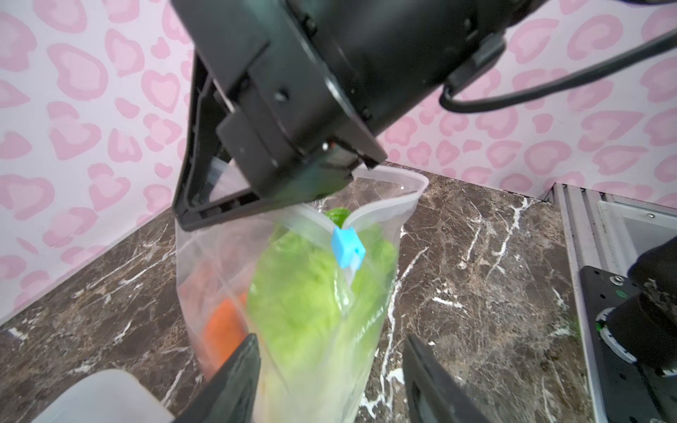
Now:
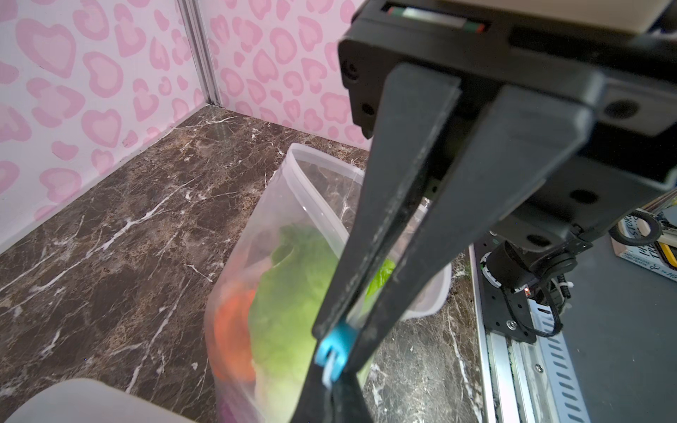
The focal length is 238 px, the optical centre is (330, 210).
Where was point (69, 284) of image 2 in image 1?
[146, 281]
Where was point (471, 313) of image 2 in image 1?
[583, 393]
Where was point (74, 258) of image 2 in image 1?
[153, 259]
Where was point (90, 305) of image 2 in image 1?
[156, 303]
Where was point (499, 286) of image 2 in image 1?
[633, 360]
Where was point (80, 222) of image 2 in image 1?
[164, 229]
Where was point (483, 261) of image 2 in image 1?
[602, 320]
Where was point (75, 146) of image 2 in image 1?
[170, 167]
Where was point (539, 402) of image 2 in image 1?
out of view
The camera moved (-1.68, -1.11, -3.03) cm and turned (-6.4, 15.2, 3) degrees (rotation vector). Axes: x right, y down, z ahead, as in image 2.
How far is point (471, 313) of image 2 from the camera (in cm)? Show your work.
In image 1: (583, 393)
Lens distortion: small, but non-square pixels can throw off triangulation
Estimated depth ≈ 36.8 cm
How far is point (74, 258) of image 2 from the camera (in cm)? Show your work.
In image 1: (153, 259)
Lens distortion: small
With the camera's turn undone = (153, 259) rotated by (6.4, -15.2, -3) degrees = (37, 255)
Disparity in x = 37 − 74 = -37 px
Pixels from centre = 37 − 330 = -293 px
Depth = (focal length × move right − pixels from centre × move ahead) / disparity = (238 × (-1.68) − (-293) × (-3.03)) / (-37) = (-399.84 − 887.79) / (-37) = -1287.63 / (-37) = 34.8 cm
